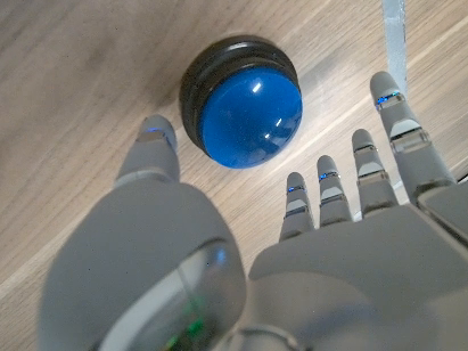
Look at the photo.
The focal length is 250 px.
the blue button how wide
Answer: Approximately 2.7 inches
